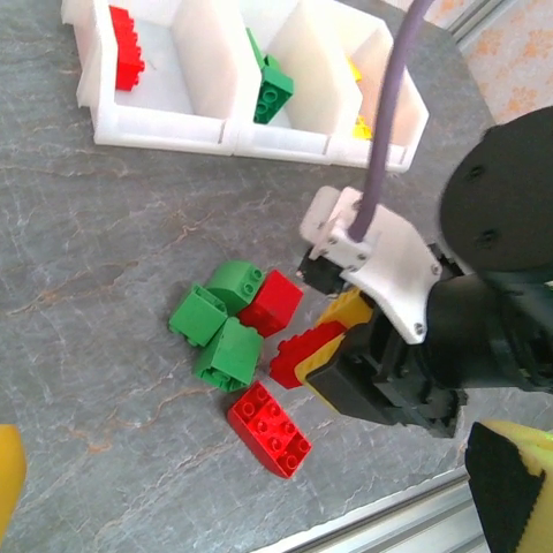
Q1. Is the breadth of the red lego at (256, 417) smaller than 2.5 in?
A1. Yep.

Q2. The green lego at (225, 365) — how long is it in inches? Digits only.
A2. 2.0

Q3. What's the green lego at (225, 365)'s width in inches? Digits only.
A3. 1.4

